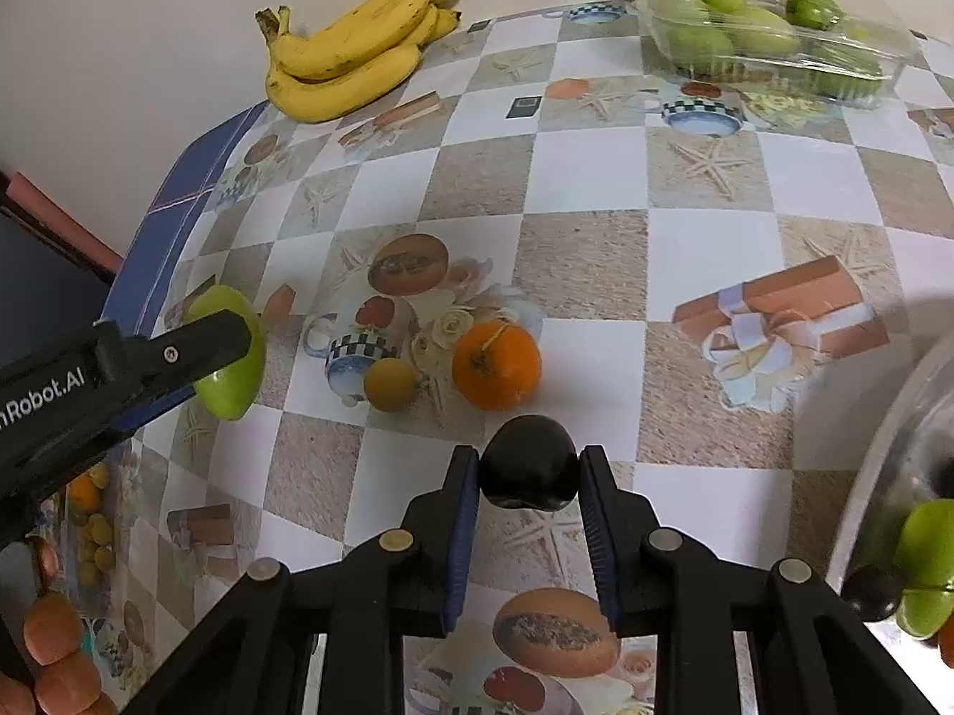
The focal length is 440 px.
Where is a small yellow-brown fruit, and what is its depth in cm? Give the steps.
Position in the image: (391, 383)
Endpoints: (363, 385), (420, 385)
Size in pixels = 420 − 363 = 57 px
True size ≈ 2.7 cm
Depth = focal length × true size ÷ size in pixels = 440 × 2.7 ÷ 57 = 20.8 cm
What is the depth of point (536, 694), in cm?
13.9
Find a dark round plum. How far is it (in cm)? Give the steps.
Position in the image: (530, 463)
Endpoints: (480, 458), (579, 466)
Size in pixels = √((579 − 480)² + (466 − 458)²) = 99 px
True size ≈ 2.7 cm
Depth = focal length × true size ÷ size in pixels = 440 × 2.7 ÷ 99 = 12.0 cm
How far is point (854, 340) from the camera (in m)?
0.153
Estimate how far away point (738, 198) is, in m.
0.192
